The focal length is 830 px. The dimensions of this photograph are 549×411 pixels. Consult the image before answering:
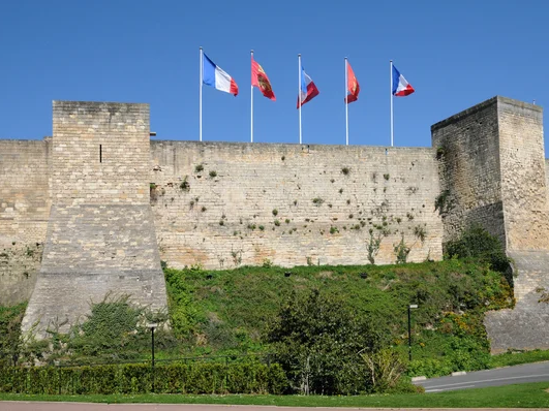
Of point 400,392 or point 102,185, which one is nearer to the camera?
point 400,392

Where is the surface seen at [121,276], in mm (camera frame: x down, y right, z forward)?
(2264, -4890, 26487)

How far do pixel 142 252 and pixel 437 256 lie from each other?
1286 centimetres

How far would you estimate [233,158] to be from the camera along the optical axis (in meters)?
31.8

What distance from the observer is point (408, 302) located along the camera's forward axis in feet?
96.8

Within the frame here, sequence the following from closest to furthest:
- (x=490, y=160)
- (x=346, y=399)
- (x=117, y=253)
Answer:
(x=346, y=399) < (x=117, y=253) < (x=490, y=160)

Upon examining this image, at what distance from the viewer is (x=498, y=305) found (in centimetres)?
2973

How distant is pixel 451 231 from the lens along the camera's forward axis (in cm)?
3376

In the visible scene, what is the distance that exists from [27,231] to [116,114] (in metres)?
5.28

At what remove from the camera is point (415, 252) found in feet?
110

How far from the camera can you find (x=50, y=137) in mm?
29837

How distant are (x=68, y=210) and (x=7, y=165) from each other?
351cm

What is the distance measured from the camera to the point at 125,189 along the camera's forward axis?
2804 cm

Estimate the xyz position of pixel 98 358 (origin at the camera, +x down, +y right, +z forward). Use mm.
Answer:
(4313, -4937, 23284)

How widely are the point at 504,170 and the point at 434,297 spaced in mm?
5861

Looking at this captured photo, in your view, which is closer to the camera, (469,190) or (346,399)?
(346,399)

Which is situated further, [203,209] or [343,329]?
[203,209]

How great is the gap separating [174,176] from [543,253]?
14407mm

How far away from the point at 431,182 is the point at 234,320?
11.4 m

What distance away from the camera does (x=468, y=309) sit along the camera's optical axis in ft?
97.9

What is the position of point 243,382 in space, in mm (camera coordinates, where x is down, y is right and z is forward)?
(4348, -760, 20303)

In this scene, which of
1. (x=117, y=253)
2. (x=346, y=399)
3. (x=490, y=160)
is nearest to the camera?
(x=346, y=399)

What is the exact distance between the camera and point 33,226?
29.2m
